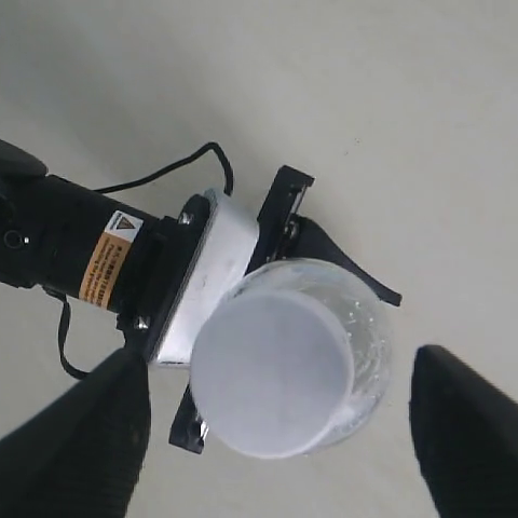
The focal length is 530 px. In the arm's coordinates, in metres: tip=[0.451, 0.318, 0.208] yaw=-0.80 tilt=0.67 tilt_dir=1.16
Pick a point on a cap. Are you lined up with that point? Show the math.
Cap: at (272, 373)
Going straight down, the gripper lands at: (283, 389)
Offset right in the picture ≈ -0.001 m
Offset up in the picture ≈ 0.004 m
Picture right, in the arm's axes = (cos(yaw), sin(yaw)) = (cos(-0.80), sin(-0.80)) = (0.697, -0.717)
Picture up, in the arm's axes = (-sin(yaw), cos(yaw)) = (0.717, 0.697)
Move = offset right × picture right + offset up × picture up = -0.001 × (0.697, -0.717) + 0.004 × (0.717, 0.697) = (0.002, 0.004) m
New position = tip + move = (0.451, 0.318) + (0.002, 0.004) = (0.453, 0.322) m
Length of the move = √(0.002² + 0.004²) = 0.004 m
Lined up (within 0.02 m)? 0.004 < 0.02, so yes
